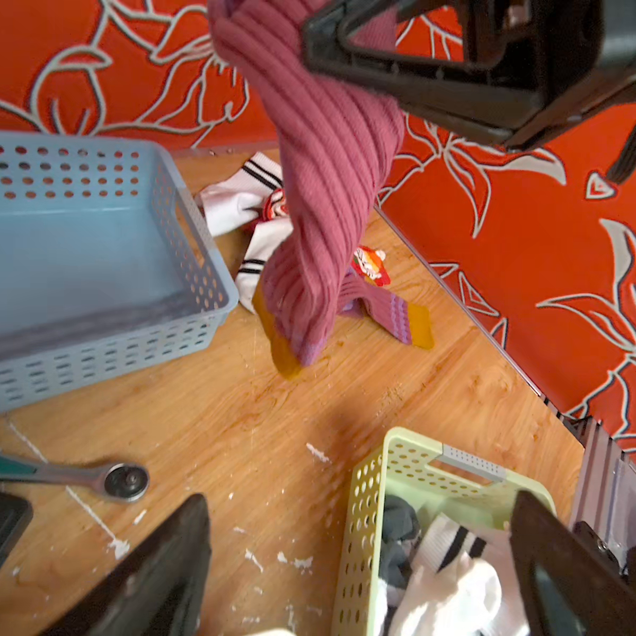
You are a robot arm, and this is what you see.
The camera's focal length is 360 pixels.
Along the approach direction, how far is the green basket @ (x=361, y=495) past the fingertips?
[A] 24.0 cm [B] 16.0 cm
B
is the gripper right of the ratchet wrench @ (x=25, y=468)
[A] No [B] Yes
B
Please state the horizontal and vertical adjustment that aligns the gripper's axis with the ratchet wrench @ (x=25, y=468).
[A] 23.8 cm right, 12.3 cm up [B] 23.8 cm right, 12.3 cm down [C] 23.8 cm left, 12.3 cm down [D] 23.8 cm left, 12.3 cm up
C
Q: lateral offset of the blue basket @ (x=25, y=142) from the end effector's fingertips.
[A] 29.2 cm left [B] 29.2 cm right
A
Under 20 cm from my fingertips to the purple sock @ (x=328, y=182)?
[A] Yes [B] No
A
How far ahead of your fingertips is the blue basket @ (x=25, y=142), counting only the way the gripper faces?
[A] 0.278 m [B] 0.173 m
A
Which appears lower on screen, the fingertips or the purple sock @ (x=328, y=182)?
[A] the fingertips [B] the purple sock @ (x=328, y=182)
A
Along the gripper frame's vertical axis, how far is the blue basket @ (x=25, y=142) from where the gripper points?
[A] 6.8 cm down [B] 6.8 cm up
B
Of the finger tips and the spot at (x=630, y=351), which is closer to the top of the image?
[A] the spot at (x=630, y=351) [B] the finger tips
A
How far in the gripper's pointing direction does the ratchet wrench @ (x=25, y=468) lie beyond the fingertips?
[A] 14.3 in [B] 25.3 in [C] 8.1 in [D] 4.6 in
D
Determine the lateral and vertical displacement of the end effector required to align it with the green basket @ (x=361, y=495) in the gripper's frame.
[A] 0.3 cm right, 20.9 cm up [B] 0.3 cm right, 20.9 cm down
B
